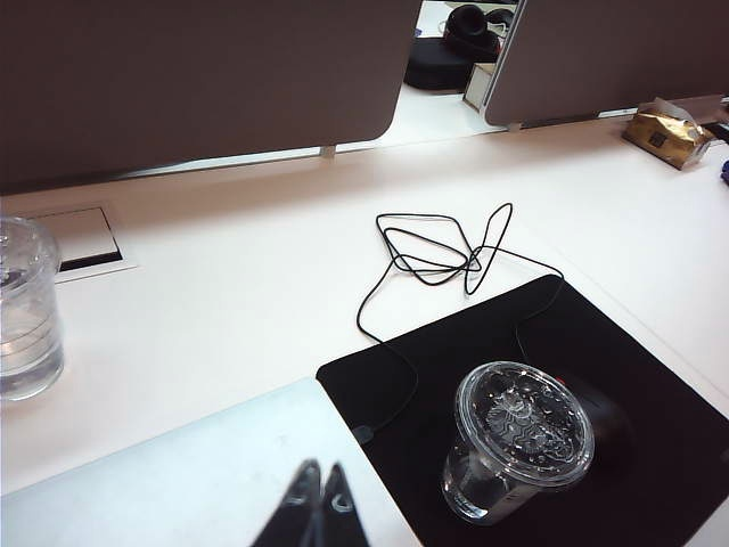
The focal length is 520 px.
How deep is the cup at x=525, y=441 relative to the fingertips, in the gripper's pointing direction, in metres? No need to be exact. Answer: 0.18
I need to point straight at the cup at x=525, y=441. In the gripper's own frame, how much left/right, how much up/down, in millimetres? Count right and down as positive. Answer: 108, 184
